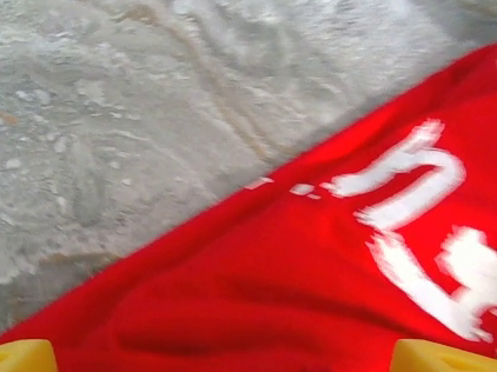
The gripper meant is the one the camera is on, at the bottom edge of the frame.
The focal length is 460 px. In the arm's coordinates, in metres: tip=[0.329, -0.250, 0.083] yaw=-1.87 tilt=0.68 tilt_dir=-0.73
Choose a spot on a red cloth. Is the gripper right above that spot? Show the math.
Red cloth: at (226, 351)
Spot straight below the gripper: (175, 337)
Error right in the picture ≈ 0.014 m
Error up in the picture ≈ -0.005 m
Picture right, in the arm's axes = (cos(yaw), sin(yaw)) = (cos(-1.87), sin(-1.87)) = (-0.295, -0.956)
Picture up, in the arm's axes = (-sin(yaw), cos(yaw)) = (0.956, -0.295)
Move = error right × picture right + error up × picture up = 0.014 × (-0.295, -0.956) + (-0.005) × (0.956, -0.295) = (-0.009, -0.012) m
Target = tip + move = (0.329, -0.250) + (-0.009, -0.012) = (0.320, -0.262) m
Length of the move = √((-0.009)² + (-0.012)²) = 0.015 m
Lined up (within 0.02 m)? 0.015 < 0.02, so yes
